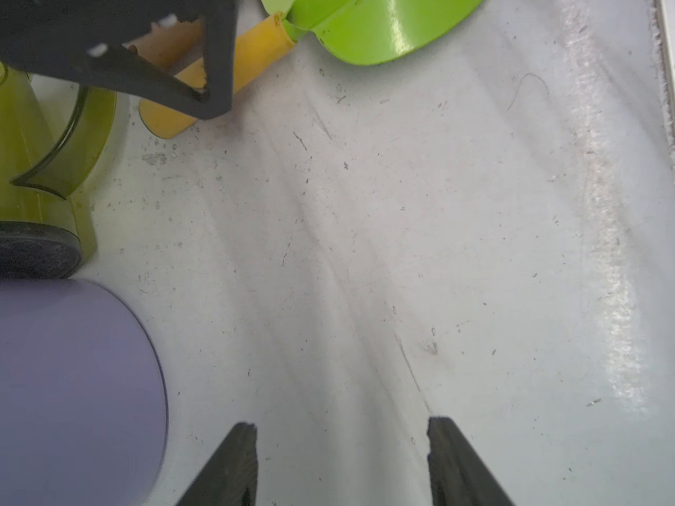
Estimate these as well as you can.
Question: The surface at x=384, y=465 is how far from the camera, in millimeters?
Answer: 187

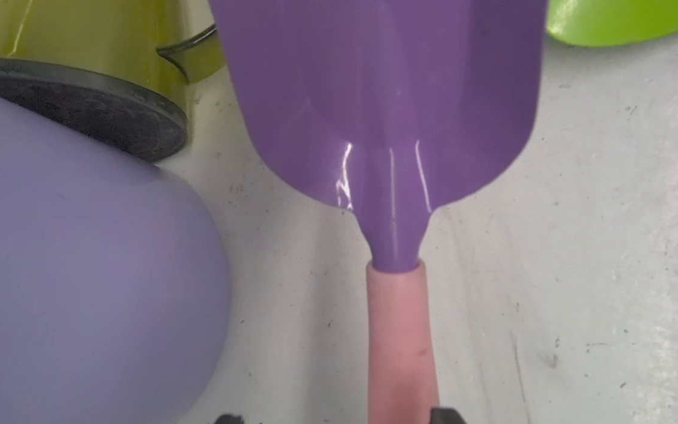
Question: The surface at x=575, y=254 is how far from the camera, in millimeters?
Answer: 190

